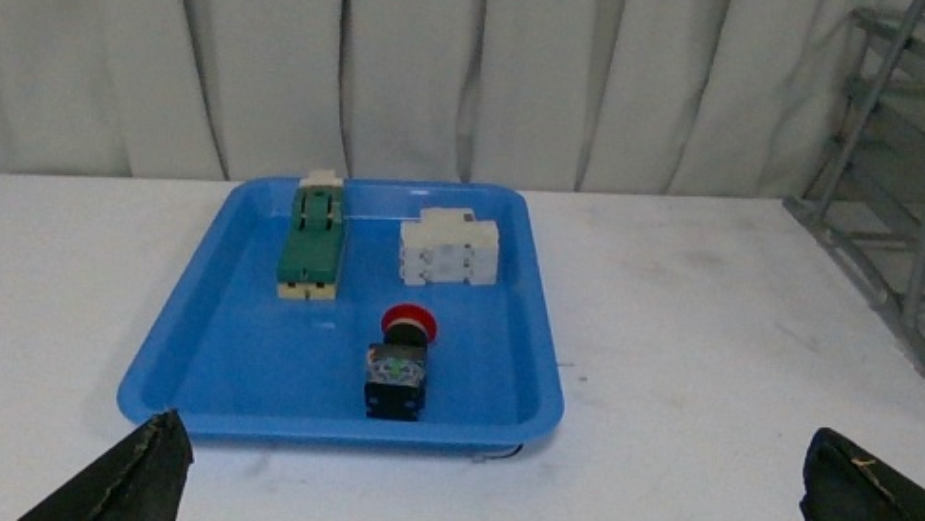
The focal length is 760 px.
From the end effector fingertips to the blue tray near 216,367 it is 43.9 centimeters.
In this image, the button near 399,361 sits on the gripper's left.
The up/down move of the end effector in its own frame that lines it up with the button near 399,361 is 21.7 centimeters down.
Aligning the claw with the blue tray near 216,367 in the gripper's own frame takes 14.3 centimeters left and 24.9 centimeters down.
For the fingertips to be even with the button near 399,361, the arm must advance 29.7 centimeters.
